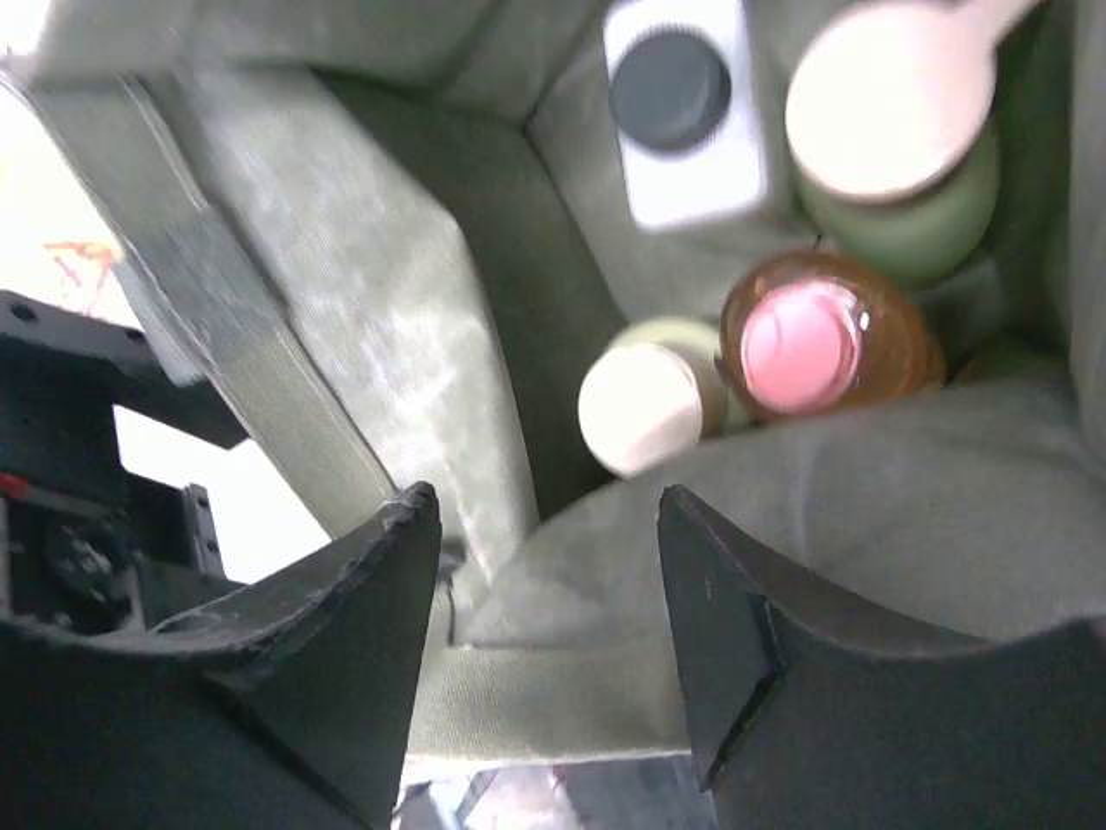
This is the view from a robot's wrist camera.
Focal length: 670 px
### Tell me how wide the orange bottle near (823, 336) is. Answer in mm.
Looks like 54mm.

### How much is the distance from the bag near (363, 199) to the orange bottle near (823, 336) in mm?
Straight line: 157mm.

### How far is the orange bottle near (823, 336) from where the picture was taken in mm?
The camera is 163mm from the orange bottle near (823, 336).

